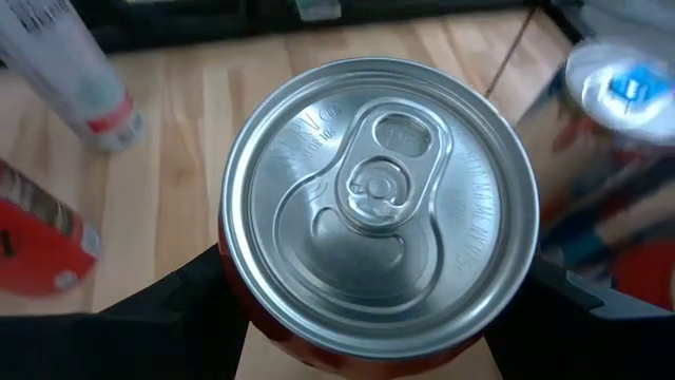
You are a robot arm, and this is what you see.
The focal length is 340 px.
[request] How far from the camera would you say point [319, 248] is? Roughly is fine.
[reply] 3 inches
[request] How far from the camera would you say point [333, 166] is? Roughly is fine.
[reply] 3 inches
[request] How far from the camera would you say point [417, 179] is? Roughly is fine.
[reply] 3 inches
